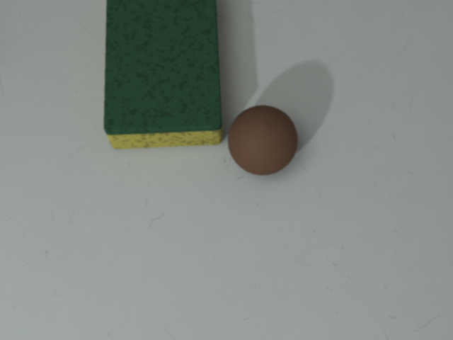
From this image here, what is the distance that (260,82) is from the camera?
408mm

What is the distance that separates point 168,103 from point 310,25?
114 millimetres

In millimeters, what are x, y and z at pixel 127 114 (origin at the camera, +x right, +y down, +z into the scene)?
(-56, -31, 370)

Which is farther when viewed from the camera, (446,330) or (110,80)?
(110,80)

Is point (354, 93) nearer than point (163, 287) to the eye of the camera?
No

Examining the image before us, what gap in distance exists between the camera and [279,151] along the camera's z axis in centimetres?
35.6

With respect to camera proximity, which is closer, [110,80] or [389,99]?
[110,80]

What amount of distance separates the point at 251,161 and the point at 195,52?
7.6cm

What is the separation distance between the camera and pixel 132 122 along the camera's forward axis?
36.8 cm

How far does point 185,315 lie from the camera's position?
0.357 meters

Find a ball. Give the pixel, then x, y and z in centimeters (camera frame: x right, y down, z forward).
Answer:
(262, 140), at (2.0, -1.6, 35.3)

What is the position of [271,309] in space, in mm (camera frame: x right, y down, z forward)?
(25, 76, 358)

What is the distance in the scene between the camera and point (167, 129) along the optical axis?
0.368 meters

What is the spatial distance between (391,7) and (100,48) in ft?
0.623

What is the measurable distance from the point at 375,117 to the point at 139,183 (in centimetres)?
14.8

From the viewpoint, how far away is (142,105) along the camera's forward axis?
372 mm

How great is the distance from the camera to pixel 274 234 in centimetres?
37.3

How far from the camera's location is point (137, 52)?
0.384 metres
